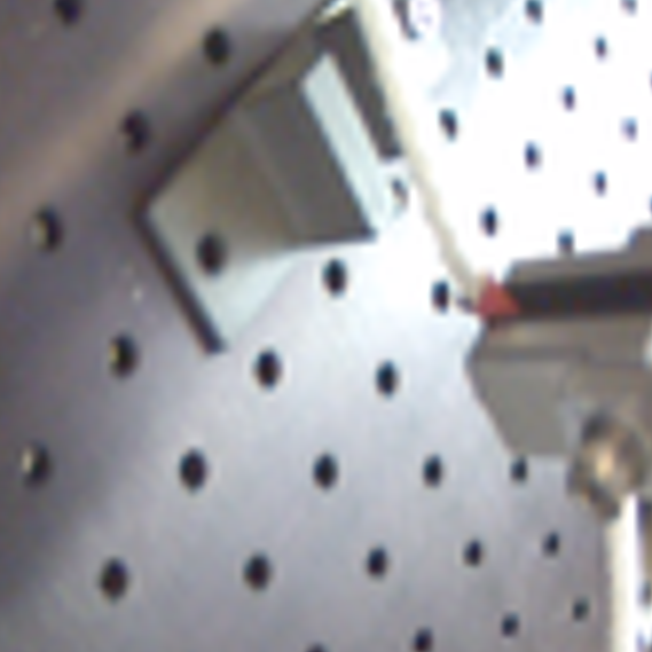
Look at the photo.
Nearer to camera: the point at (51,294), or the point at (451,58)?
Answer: The point at (51,294).
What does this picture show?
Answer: It shows a blurry close-up of a grey surface dotted with dark holes, with an angular metallic-looking piece on it and part of a gripper-like device at the right edge.
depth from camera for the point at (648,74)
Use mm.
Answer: 278 millimeters.
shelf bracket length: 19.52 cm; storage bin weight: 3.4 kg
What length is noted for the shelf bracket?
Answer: 19.52 cm
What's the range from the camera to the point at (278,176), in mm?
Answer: 179 millimeters.
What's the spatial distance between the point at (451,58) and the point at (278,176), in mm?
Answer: 67 millimeters.
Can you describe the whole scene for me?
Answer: A grey surface covered in rows of dark round holes fills most of the view, with very bright light at the upper right. An angular, shiny grey piece with dark edges sits toward the upper left. At the right, a grey and black device with a reddish tip reaches into the frame.
